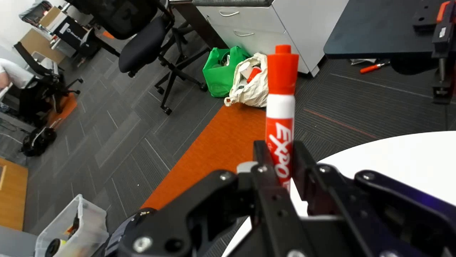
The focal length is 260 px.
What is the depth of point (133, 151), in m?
2.076
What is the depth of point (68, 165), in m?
2.661
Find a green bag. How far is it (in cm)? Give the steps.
Pixel: (219, 74)
Edges: (209, 90), (234, 46)
Apparent span = √((234 - 209)² + (90 - 46)²) = 51 px
Actual span ≈ 33.7 cm
Depth = focal length · actual span / apparent span = 260 · 33.7 / 51 = 171.8 cm
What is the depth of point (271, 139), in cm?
15.2
